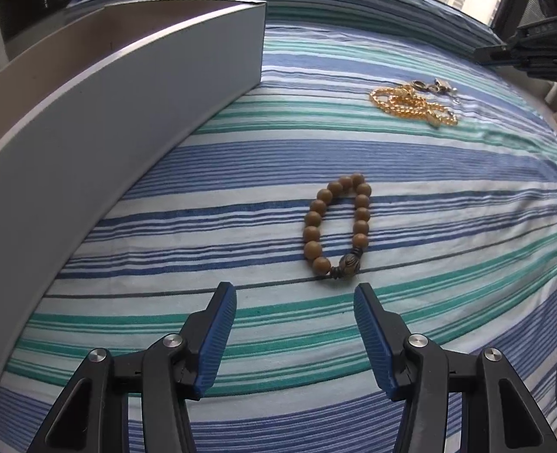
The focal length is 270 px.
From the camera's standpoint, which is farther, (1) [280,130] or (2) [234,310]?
(1) [280,130]

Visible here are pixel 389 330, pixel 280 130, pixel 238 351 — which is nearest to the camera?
pixel 389 330

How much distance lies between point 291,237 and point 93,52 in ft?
1.417

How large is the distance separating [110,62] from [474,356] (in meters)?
0.218

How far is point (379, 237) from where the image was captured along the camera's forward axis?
0.580ft

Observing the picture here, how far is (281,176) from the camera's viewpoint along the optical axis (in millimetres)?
198

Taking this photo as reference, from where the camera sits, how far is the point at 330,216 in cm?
18.2

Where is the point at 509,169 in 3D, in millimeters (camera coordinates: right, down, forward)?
(296, -73, 244)

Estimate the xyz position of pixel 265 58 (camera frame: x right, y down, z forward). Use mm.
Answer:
(-20, -226, 310)

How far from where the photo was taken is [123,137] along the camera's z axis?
0.151m

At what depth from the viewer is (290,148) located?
0.216 meters

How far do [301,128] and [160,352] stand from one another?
21.4cm

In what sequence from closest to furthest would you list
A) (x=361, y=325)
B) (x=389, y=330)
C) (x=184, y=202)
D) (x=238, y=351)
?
(x=389, y=330) → (x=361, y=325) → (x=238, y=351) → (x=184, y=202)

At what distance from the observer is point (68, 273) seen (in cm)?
14.0

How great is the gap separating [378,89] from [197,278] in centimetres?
29.7

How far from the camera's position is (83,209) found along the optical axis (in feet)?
0.475

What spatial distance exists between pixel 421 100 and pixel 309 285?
289 mm

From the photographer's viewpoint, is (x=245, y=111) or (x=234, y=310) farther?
(x=245, y=111)

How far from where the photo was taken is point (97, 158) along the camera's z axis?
5.44 inches

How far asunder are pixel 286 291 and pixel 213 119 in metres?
0.169

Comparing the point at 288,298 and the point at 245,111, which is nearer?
the point at 288,298

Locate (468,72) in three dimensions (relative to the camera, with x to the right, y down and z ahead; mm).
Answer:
(436, -357, 427)

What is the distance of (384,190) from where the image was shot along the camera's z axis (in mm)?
200
